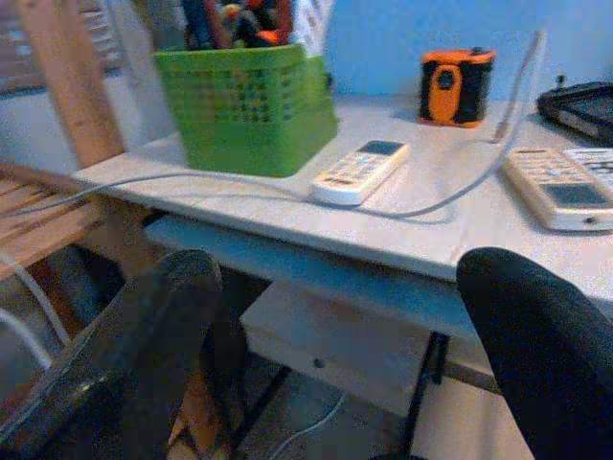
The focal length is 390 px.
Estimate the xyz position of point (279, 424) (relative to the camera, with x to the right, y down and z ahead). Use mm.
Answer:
(-72, 449, 898)

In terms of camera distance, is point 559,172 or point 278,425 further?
point 278,425

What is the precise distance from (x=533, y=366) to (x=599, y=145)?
0.434m

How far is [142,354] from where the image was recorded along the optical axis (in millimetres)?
61

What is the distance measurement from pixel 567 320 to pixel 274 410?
0.962 metres

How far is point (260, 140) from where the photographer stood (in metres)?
0.380

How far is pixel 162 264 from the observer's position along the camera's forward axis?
83 mm

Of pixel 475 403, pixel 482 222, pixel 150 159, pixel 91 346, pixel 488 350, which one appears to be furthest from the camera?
pixel 475 403

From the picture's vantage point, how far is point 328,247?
0.301 metres

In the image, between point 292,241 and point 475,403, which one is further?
point 475,403

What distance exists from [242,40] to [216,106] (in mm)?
70

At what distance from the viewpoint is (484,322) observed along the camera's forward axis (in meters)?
0.089

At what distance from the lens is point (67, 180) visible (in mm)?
533

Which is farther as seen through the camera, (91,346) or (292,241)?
(292,241)

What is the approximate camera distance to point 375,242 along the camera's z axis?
0.938 ft

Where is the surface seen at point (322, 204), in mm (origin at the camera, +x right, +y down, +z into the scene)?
(11, -24, 339)

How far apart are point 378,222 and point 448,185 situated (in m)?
0.093

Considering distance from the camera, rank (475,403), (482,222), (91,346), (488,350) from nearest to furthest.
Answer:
(91,346), (488,350), (482,222), (475,403)

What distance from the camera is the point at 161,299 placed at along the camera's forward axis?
0.230ft

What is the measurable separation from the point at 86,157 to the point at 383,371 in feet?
1.667

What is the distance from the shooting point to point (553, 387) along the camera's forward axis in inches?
2.55

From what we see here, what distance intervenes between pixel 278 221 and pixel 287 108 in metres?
0.114

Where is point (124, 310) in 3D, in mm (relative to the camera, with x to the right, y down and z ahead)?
(-33, 14, 67)
